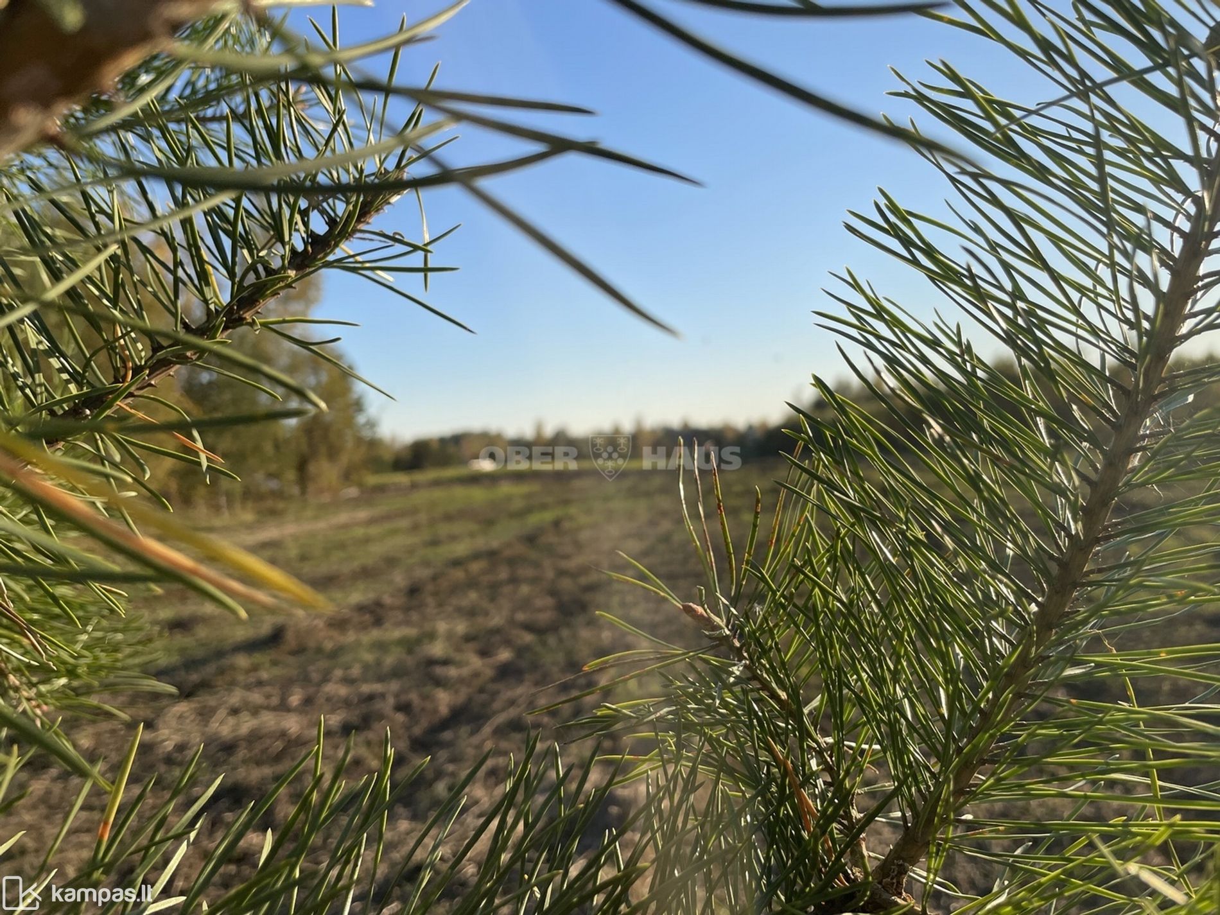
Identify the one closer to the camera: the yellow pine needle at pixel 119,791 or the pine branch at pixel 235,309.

yellow pine needle

